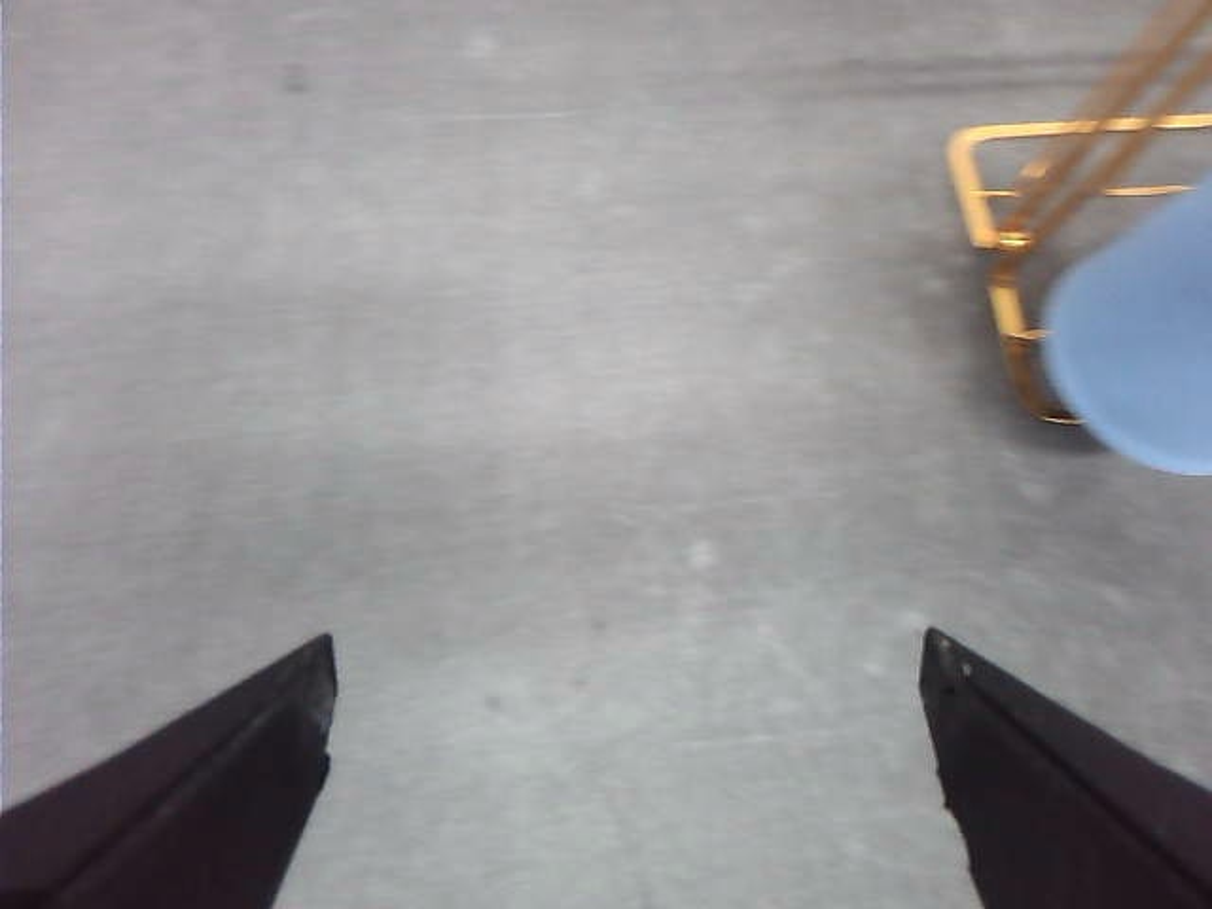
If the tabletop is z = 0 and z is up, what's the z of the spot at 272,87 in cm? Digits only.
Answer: 0.0
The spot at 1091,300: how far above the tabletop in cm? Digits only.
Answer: 5.9
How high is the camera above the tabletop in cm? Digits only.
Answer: 29.8
